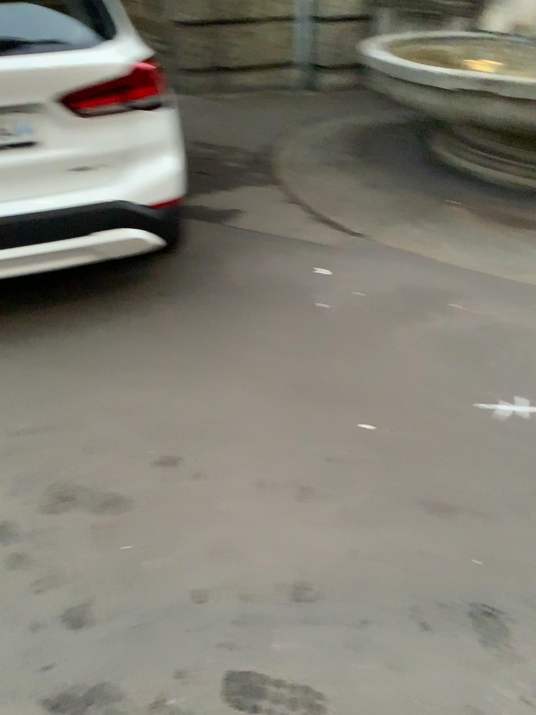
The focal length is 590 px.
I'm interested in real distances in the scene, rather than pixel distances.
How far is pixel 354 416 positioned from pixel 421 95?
2.48 m

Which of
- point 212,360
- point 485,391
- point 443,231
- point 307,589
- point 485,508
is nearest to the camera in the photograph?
point 307,589

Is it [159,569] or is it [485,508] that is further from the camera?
[485,508]

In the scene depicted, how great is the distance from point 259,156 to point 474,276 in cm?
257

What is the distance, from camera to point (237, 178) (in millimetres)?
4484

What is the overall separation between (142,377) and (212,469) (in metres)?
0.60

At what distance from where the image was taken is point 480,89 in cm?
337

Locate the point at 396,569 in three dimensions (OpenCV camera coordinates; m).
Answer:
(0.34, 0.58, 1.56)

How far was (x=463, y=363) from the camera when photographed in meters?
2.37

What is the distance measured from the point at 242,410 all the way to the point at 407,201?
242 cm

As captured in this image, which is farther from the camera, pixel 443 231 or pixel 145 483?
pixel 443 231

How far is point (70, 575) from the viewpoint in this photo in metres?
1.56

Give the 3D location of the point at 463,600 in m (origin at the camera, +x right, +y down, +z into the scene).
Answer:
(0.49, 0.63, 1.48)

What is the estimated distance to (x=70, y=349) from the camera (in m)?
2.50

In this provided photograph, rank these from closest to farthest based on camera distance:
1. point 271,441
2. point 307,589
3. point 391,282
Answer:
point 307,589 → point 271,441 → point 391,282

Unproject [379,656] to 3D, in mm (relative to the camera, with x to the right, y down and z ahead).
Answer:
(262, 711, 1368)

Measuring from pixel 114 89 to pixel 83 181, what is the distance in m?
0.39

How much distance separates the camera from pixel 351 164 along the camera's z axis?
4.66 meters

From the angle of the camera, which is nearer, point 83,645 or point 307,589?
point 83,645

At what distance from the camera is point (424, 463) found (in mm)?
1896

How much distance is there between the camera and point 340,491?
180 centimetres

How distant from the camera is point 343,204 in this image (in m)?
3.94

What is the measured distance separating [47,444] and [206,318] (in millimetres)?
977
